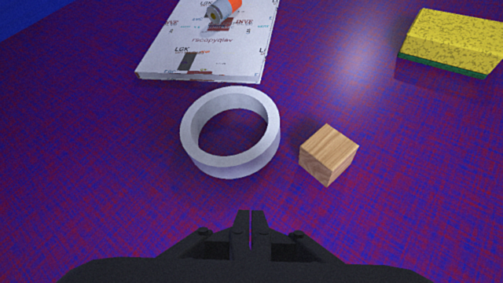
1. You're looking through the wrist camera. How would you move to aim straight at the cube seen at 327,154? Round it.
0.06 meters right, 0.03 meters up.
2. the roll of tape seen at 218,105 less than 0.21 meters from the end effector fingertips
True or false?
True.
3. How far are the tips of the gripper jaws from the sponge seen at 454,42? Round it.
0.27 meters.
4. Horizontally speaking, is the book right of the tool tip? True or false?
False.
5. Please say distance from gripper finger tip until the battery. Round it.
0.30 meters.
6. Distance from the jaw tips to the book along the approach axis? Round it.
0.21 meters.
